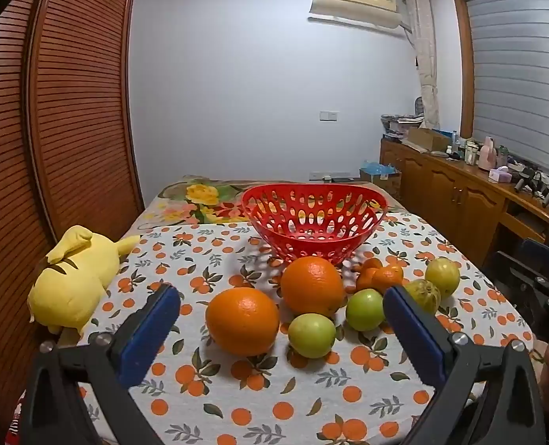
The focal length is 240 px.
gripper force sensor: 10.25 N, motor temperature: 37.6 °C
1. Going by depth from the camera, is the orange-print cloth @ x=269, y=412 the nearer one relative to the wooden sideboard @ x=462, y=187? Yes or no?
Yes.
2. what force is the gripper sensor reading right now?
the gripper force sensor is reading 10.25 N.
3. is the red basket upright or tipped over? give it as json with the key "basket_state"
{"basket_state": "upright"}
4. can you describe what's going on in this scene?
a table covered with a fruit-patterned cloth has oranges, green and yellowish round fruits and a red basket on it, with two gripper fingers reaching in from the front. a yellow plush toy sits at the left by some slatted brown panels. behind the table there's a plain pale wall, and a cluttered wooden cabinet runs along the right under a window.
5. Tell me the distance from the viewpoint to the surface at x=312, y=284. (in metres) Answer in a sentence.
The surface at x=312, y=284 lies at roughly 0.272 m from the camera.
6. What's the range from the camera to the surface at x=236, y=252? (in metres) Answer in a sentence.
The distance between the camera and the surface at x=236, y=252 comes out to 0.448 m.
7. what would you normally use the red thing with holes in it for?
holding or draining fruit
